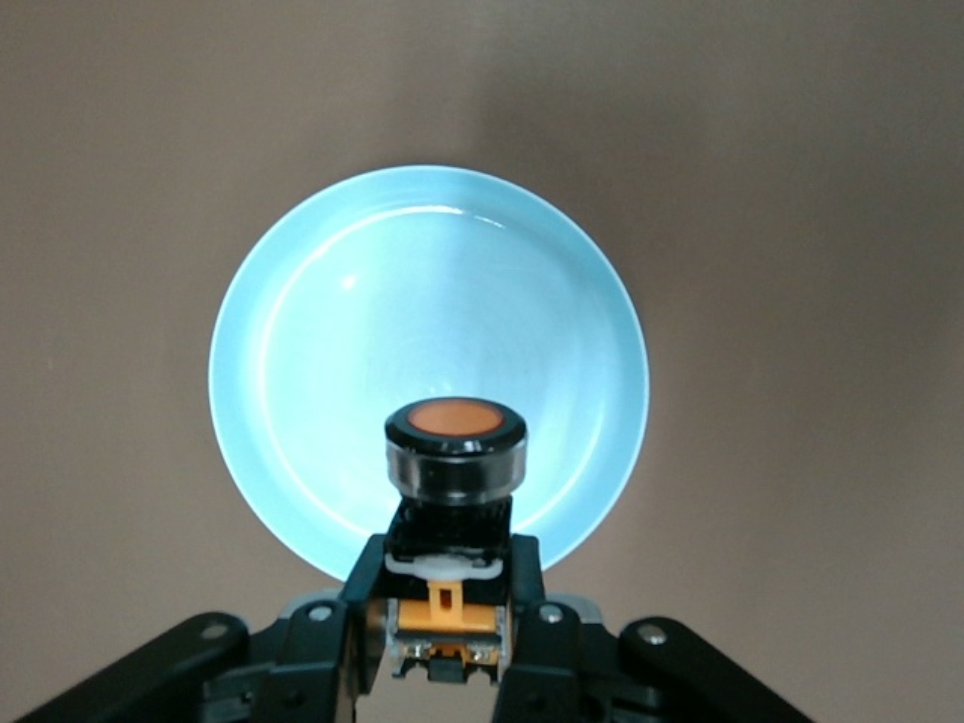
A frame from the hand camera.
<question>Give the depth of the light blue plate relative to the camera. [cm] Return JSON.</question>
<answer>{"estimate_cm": 25.4}</answer>
